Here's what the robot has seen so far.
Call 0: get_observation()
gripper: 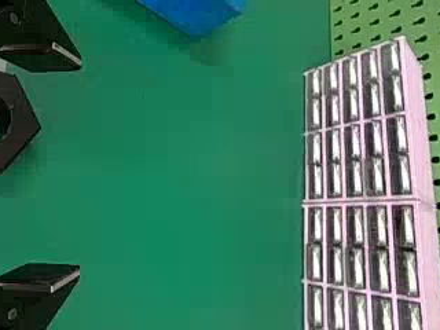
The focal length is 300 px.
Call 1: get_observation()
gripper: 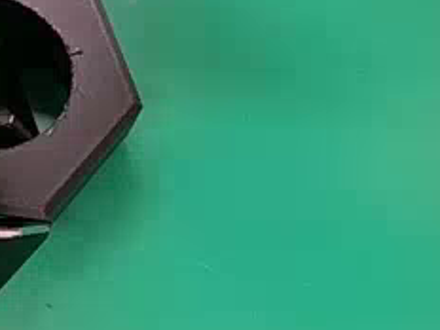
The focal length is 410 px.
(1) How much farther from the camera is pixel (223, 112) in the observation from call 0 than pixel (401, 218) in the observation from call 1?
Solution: 25.8 centimeters
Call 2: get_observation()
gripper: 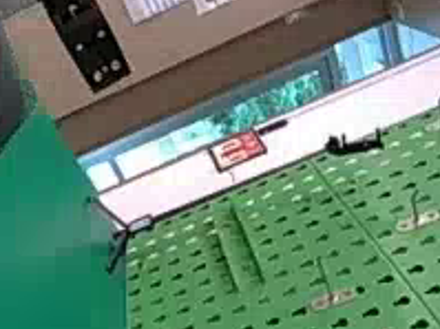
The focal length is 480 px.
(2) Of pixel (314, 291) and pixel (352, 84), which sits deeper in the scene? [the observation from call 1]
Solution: pixel (352, 84)
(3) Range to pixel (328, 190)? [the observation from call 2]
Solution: 108.2 centimeters
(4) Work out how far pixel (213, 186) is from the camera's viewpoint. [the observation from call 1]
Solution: 21.3 centimeters
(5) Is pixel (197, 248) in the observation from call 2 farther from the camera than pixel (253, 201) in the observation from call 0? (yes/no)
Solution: yes
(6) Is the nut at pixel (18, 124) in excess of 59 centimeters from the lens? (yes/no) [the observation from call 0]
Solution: no
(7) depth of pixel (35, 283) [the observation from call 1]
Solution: 17.2 centimeters
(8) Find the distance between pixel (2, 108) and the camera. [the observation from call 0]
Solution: 25.9 centimeters
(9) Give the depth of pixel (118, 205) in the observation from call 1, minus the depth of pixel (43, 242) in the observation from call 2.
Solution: -55.8 centimeters
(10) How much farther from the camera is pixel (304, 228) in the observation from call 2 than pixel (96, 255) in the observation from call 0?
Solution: 66.9 centimeters
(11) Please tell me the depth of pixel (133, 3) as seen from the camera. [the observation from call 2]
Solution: 264.5 centimeters
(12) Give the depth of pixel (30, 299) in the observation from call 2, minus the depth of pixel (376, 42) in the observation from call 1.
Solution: 33.4 centimeters
